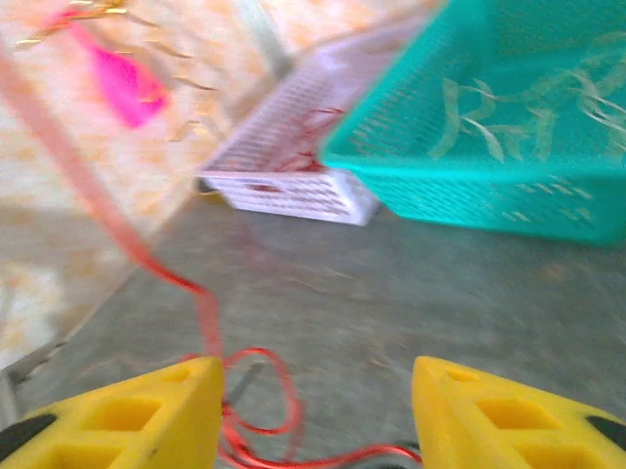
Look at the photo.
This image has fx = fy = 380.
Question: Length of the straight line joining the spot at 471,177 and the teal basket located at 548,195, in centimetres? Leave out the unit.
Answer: 5.1

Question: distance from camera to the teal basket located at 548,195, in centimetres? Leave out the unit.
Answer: 24.4

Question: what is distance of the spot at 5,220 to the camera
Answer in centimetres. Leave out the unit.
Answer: 54.7

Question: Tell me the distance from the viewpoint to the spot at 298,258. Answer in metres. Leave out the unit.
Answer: 0.429

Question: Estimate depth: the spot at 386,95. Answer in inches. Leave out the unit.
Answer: 15.7

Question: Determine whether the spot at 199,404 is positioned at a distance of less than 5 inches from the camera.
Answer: Yes

